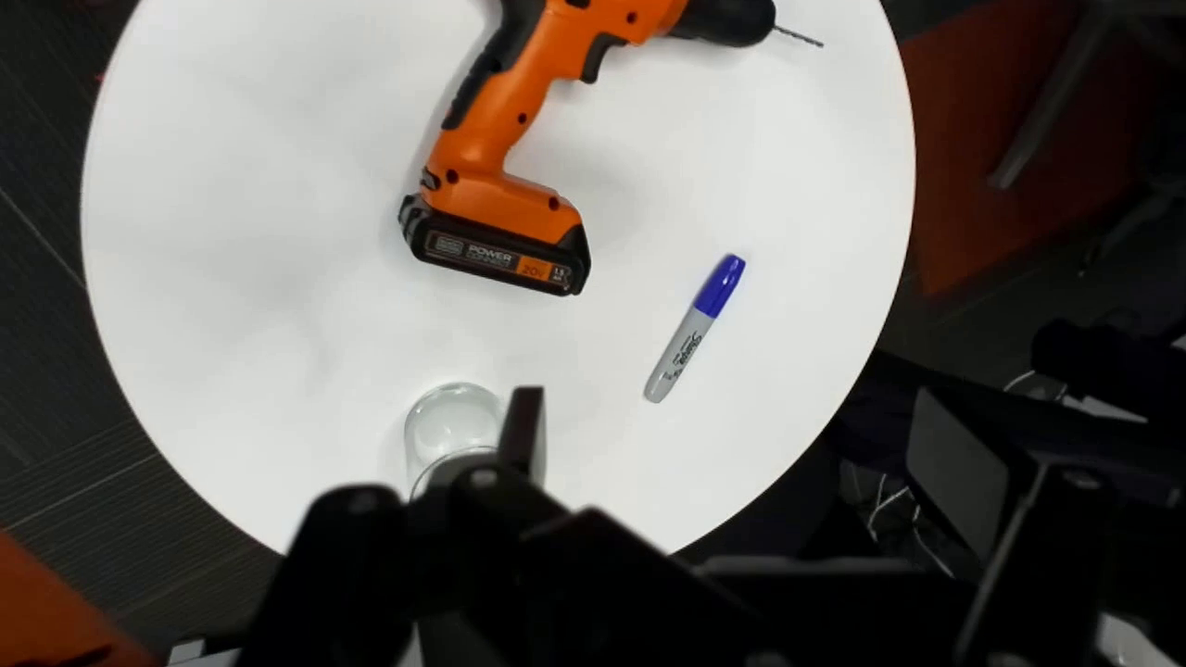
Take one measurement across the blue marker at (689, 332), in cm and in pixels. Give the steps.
Physical size: about 13.4 cm
Endpoints: (649, 399), (737, 256)
Size in the image = sqrt((737 - 649)^2 + (399 - 256)^2) = 168 px
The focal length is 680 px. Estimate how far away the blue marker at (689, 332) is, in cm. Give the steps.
Distance = focal length * physical size / size in the image = 680 * 13.4 / 168 = 54.2 cm
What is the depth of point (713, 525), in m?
0.648
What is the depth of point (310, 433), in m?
0.489
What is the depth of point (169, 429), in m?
0.455
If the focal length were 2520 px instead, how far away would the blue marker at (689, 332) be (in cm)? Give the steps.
Distance = focal length * physical size / size in the image = 2520 * 13.4 / 168 = 201.0 cm
